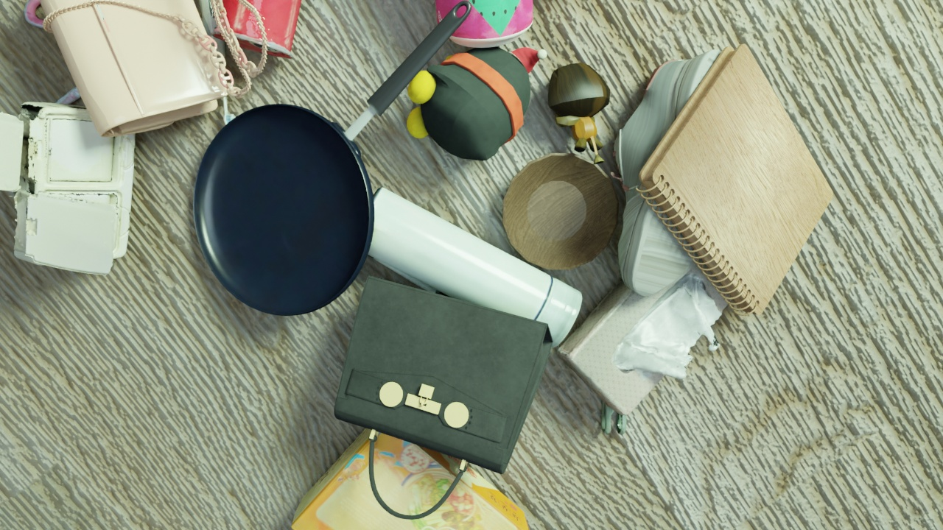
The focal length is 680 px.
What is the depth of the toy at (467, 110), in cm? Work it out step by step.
Opposite edges: (408, 94), (530, 94)
True size across the line of sight ≈ 11.5 cm
Apparent size = 530 − 408 = 122 px
Distance = focal length × true size / apparent size = 680 × 11.5 / 122 = 64.1 cm
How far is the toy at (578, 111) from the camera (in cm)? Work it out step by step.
Opposite edges: (583, 63), (574, 150)
True size across the line of sight ≈ 8.6 cm
Apparent size = √((583 − 574)² + (150 − 63)²) = 87 px
Distance = focal length × true size / apparent size = 680 × 8.6 / 87 = 67.2 cm
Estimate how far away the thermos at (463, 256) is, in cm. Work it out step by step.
Opposite edges: (374, 220), (573, 325)
True size across the line of sight ≈ 22.4 cm
Apparent size = √((573 − 374)² + (325 − 220)²) = 225 px
Distance = focal length × true size / apparent size = 680 × 22.4 / 225 = 67.7 cm
